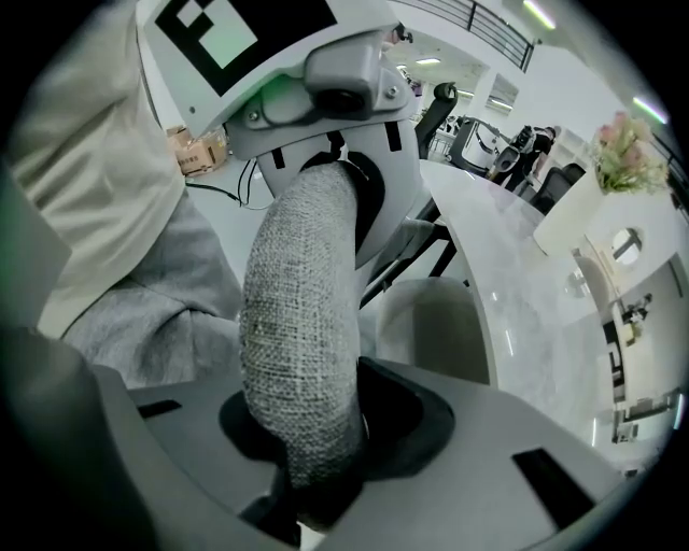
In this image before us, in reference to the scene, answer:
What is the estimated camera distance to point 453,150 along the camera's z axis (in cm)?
241.8

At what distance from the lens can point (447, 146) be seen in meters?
2.772

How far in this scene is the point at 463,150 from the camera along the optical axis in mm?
2247
